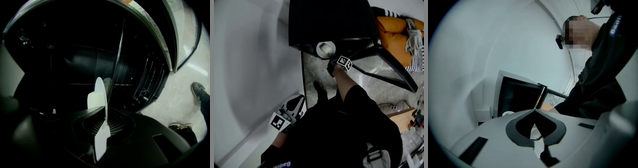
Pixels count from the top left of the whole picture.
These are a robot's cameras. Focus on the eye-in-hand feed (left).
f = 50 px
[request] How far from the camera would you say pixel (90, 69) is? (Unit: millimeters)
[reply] That's 342 mm.
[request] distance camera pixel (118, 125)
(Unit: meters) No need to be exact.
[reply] 0.06 m, roughly.
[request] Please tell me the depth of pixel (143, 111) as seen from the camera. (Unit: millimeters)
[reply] It's roughly 449 mm from the lens.
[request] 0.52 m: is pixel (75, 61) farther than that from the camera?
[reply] nope
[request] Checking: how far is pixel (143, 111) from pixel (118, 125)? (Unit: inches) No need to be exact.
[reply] About 25 in apart.
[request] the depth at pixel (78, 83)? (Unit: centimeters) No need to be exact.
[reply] That's 35 cm.
